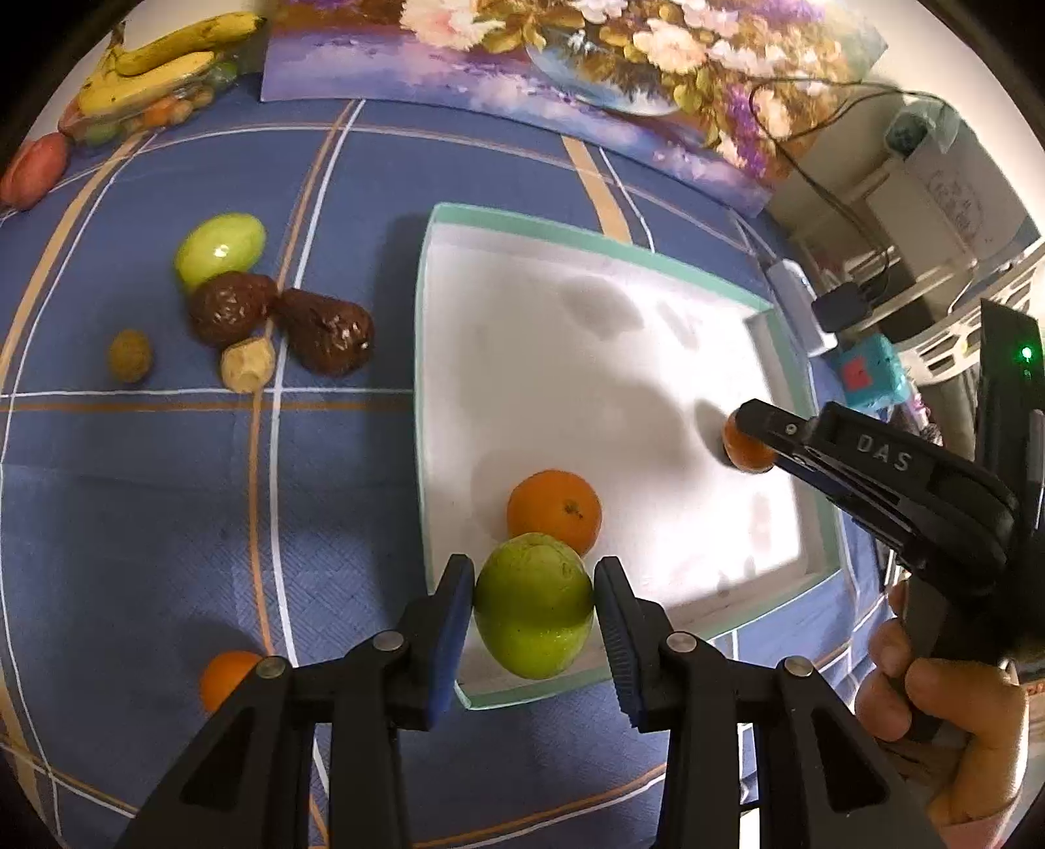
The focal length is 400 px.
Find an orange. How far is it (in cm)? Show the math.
Pixel: (553, 502)
Endpoints: (509, 497), (601, 520)
Apparent size = √((601 − 509)² + (520 − 497)²) = 95 px
Real size ≈ 3.8 cm
Distance from the camera = focal length × real size / apparent size = 400 × 3.8 / 95 = 16.0 cm
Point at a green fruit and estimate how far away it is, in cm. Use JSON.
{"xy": [535, 599], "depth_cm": 10.5}
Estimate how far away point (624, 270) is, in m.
0.241
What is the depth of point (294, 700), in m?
0.060
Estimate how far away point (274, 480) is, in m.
0.141
